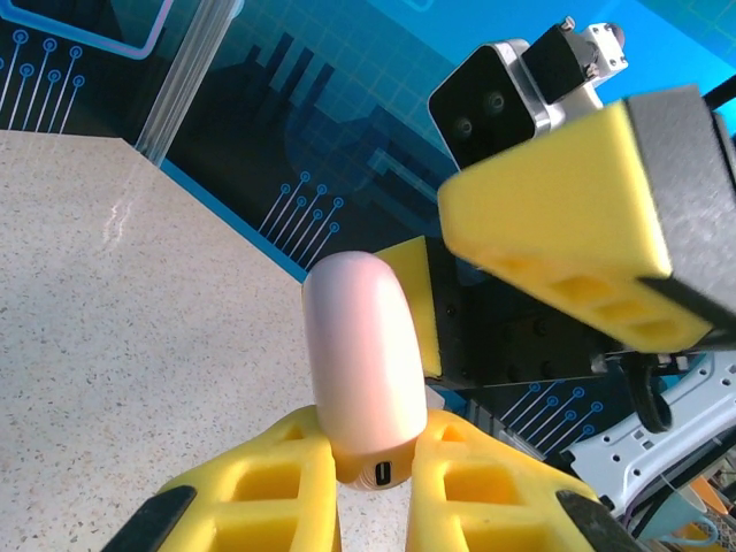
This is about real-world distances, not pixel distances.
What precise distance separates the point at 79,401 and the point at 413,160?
0.544m

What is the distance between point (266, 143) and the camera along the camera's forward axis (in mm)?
771

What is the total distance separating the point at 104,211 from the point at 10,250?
0.493 ft

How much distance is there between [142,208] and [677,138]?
66.5 cm

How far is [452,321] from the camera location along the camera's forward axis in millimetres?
182

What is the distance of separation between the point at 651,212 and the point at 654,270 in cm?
1.0

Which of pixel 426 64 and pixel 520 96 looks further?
pixel 426 64

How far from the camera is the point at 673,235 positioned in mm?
77

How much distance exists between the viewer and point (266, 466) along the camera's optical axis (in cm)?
7.1

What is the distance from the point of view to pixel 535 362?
16.0 cm

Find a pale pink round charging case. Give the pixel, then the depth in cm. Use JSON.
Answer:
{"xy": [361, 344], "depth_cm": 7.8}

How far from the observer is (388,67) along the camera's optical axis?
2.249 ft

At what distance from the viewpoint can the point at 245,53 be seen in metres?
0.743

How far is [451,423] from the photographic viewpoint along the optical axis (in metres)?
0.082

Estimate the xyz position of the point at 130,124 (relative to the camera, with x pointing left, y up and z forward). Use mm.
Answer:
(407, 258, 761)

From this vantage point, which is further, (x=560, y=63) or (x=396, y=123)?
(x=396, y=123)

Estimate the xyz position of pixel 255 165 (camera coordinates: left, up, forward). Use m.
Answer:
(0.197, 0.194, 0.785)

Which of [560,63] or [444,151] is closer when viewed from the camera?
[560,63]
